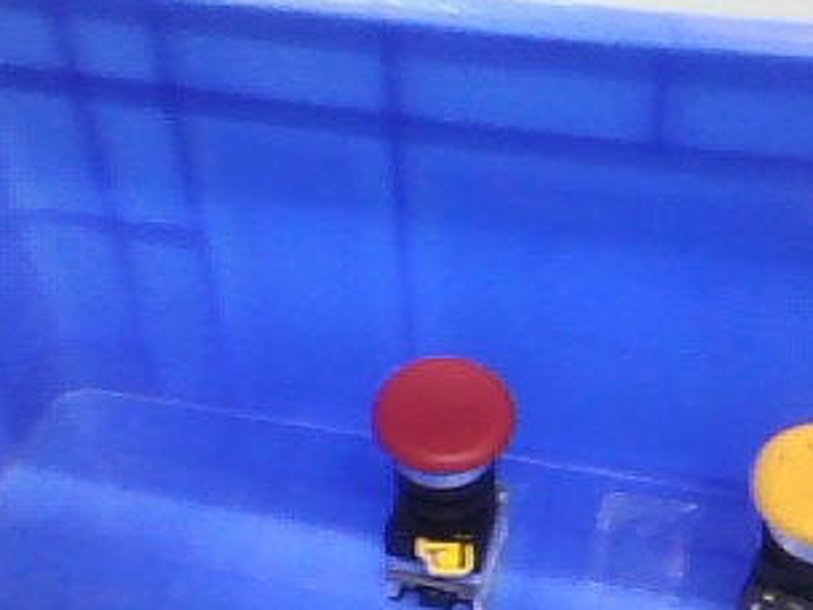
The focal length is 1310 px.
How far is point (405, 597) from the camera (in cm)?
36.2
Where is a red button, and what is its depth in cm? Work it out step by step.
Location: (445, 410)
Endpoints: (373, 416), (514, 416)
Span in the image = 514 - 373 = 141 px
Real span ≈ 3.5 cm
Depth = focal length × real span / span in the image = 1310 × 3.5 / 141 = 32.5 cm
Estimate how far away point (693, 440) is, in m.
0.364
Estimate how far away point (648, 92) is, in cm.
29.2
